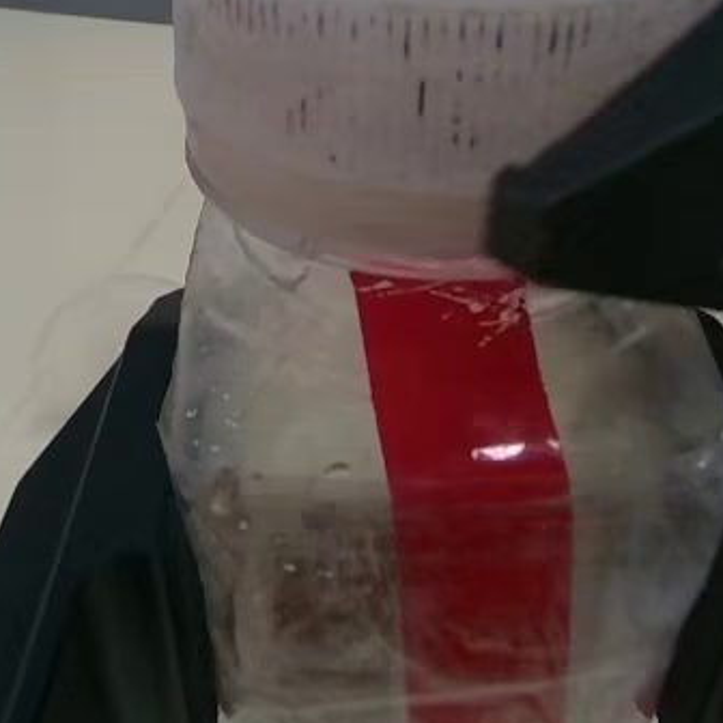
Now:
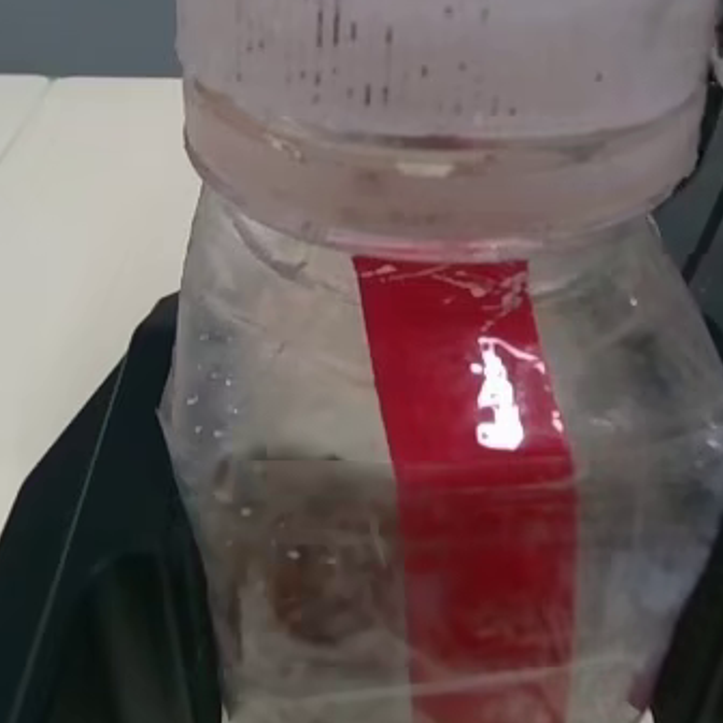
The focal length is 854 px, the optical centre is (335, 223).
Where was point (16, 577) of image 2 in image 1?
on the gripper
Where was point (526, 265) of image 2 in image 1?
moved
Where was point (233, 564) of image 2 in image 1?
moved
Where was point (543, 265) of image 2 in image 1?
moved
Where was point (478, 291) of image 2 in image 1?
moved
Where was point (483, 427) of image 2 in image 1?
moved
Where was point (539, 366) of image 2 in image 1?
moved
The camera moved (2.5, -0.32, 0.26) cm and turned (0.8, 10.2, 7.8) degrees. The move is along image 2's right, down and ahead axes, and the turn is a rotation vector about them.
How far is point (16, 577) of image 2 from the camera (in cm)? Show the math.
In image 1: it moves with the camera, so can't triangulate
Depth ≈ 5.7 cm
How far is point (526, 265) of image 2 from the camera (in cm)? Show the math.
In image 1: it moved, so can't triangulate
Depth ≈ 5.9 cm
